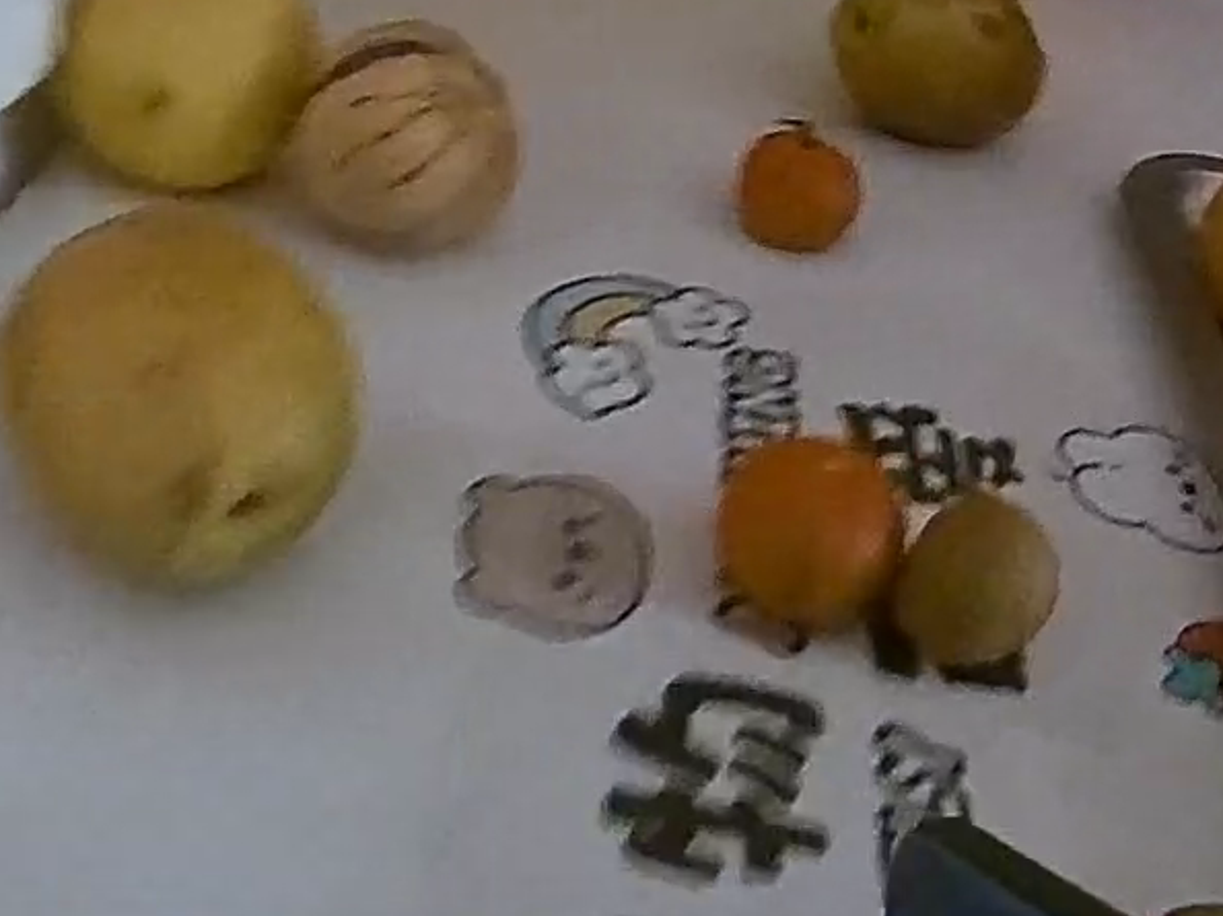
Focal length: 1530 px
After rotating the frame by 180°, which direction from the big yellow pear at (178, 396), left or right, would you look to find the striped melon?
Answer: left
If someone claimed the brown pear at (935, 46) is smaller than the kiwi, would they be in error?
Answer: yes
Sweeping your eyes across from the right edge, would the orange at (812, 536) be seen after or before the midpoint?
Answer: before
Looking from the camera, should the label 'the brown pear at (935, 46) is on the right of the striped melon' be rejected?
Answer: no
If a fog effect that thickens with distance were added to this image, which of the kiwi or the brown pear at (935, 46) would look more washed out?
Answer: the brown pear
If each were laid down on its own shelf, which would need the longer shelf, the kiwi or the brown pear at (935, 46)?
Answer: the brown pear
